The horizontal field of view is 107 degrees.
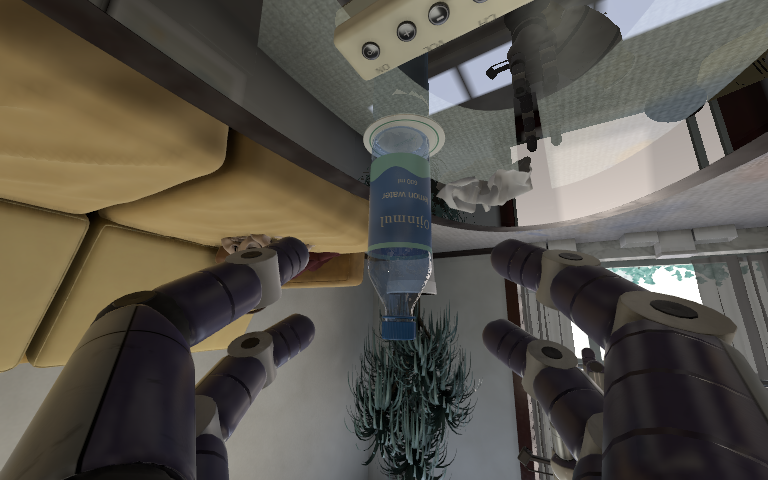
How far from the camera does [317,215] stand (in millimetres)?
834

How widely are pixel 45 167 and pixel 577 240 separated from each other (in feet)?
10.75

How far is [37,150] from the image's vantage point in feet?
1.52

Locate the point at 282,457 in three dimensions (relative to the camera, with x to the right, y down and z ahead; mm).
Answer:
(-791, 1696, 2219)

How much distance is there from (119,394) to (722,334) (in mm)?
156

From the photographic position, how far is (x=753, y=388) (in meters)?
0.06

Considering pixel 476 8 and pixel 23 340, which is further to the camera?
pixel 23 340

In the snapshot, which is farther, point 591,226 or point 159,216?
point 591,226

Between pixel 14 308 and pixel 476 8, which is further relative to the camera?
pixel 14 308

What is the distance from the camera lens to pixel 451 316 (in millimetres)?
3106

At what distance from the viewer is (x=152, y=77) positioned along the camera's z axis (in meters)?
0.25

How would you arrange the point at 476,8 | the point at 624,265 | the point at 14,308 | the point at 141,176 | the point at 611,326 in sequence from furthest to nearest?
the point at 624,265
the point at 14,308
the point at 141,176
the point at 476,8
the point at 611,326

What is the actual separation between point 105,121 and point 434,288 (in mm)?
2254

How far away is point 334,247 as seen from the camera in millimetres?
1124

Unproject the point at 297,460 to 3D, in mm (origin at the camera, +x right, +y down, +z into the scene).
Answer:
(-709, 1806, 2332)

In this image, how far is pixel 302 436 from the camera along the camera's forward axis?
240.0 centimetres

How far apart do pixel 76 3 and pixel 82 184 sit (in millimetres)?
571

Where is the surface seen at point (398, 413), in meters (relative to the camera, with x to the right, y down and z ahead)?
(0.112, 1.345, 2.206)

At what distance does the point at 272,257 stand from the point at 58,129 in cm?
54.0

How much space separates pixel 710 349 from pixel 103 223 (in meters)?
1.23

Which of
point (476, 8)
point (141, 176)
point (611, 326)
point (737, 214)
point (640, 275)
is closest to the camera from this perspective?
point (611, 326)

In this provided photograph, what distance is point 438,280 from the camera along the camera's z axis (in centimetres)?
327.7

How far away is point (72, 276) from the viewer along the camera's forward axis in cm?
85.1
